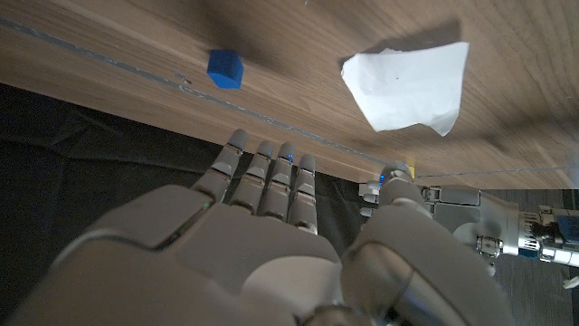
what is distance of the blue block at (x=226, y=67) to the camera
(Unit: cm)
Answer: 19.8
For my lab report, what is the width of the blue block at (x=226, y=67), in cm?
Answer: 3.6
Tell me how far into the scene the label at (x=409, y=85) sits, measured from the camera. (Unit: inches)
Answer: 8.0
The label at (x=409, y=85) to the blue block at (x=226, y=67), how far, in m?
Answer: 0.184
